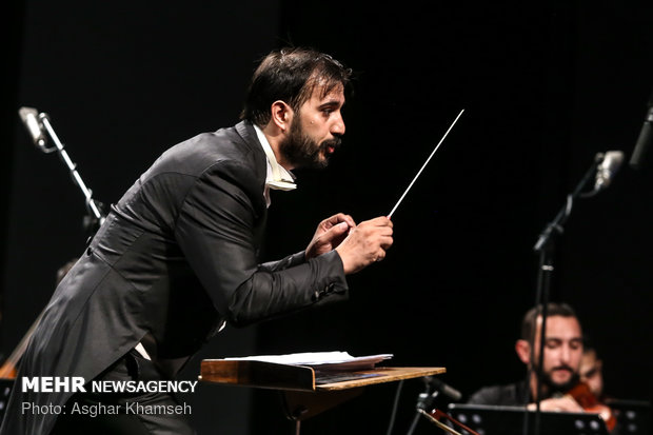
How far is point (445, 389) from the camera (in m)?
6.488
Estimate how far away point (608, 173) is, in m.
7.770
